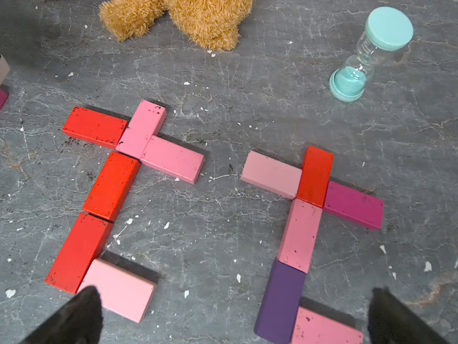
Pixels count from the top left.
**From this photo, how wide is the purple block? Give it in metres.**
0.032 metres.

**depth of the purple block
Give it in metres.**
0.243 metres.

